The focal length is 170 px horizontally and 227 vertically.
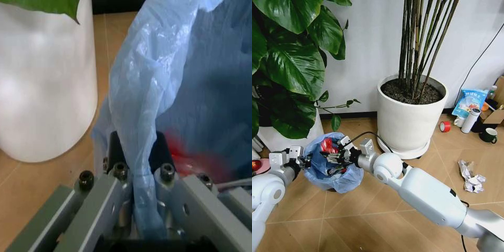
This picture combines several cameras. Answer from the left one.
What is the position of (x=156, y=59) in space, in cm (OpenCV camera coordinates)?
(1.9, -3.1, 10.6)

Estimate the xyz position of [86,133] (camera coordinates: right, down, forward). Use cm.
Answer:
(-11.9, 1.7, 50.7)

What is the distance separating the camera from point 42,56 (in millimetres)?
268

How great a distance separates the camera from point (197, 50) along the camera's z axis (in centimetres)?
18.4

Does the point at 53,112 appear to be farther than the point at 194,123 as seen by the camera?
Yes

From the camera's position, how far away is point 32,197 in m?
0.42

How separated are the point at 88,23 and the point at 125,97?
0.27 m

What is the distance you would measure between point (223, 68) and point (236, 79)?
0.056ft

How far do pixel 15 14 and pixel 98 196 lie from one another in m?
0.23

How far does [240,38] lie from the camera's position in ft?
0.56

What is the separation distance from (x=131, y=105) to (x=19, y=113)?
0.30m

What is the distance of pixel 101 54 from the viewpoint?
0.65m

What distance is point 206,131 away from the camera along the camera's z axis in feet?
0.73

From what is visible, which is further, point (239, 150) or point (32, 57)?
point (32, 57)

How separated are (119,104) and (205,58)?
13.1 centimetres

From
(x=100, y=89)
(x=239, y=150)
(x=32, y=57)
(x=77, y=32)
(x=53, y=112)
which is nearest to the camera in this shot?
(x=239, y=150)

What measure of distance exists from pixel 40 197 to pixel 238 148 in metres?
0.43

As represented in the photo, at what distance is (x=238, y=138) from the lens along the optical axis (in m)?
0.21

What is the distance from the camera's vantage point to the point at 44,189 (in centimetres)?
43.2

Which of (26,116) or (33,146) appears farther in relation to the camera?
(33,146)

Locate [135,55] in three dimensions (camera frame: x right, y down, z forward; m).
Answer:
(0.006, -0.032, 0.103)

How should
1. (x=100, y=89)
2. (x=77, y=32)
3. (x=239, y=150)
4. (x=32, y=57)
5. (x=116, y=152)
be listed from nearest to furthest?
(x=116, y=152), (x=239, y=150), (x=32, y=57), (x=77, y=32), (x=100, y=89)

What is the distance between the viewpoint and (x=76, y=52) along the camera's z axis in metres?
0.32
